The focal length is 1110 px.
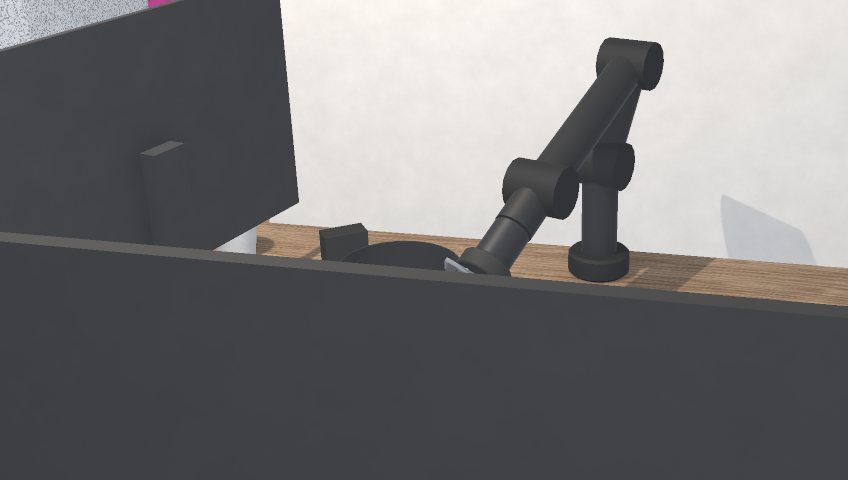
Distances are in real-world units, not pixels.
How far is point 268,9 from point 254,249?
401 mm

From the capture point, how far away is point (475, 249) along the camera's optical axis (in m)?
1.355

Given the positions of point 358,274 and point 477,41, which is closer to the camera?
point 358,274

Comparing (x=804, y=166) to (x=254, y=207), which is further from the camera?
(x=804, y=166)

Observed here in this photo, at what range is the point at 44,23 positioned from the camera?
8.703ft

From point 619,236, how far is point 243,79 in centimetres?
76.7

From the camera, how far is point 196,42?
4.740 feet

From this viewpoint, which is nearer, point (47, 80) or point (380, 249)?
point (47, 80)

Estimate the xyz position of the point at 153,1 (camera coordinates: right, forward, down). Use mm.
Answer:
(-966, 3947, -852)

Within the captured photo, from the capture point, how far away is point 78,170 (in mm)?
1310

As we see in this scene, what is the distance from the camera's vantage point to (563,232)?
199.3 cm

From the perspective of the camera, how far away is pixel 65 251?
1005 mm

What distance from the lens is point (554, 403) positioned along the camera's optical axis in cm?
91.7

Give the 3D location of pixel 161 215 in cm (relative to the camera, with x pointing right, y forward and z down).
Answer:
(-33.5, 141.0, -3.1)

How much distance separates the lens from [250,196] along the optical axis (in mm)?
1596

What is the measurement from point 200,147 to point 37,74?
290mm

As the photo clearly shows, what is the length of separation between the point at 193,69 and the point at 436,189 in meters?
0.682

